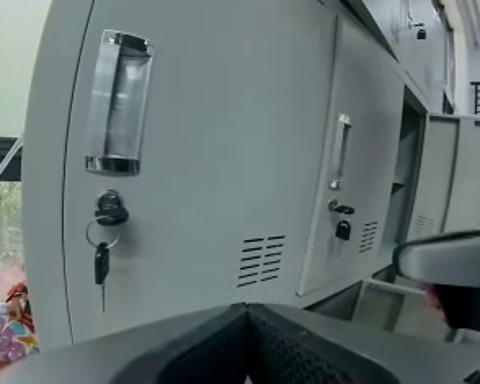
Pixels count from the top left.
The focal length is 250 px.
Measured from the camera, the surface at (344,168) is 36.2 cm away.
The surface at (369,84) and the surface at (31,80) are 45.6 cm apart.
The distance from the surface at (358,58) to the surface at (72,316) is 49.3 cm.
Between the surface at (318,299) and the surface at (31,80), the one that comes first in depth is the surface at (31,80).
